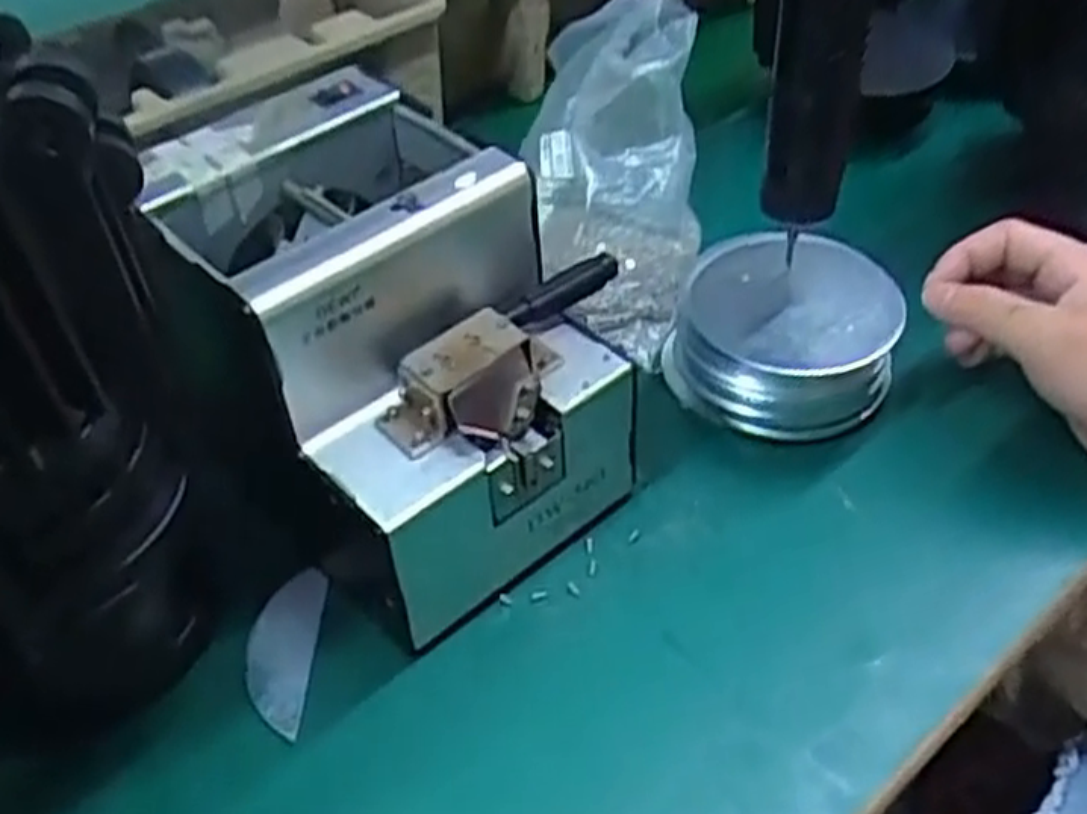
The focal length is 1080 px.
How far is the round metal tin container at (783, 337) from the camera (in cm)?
51.5
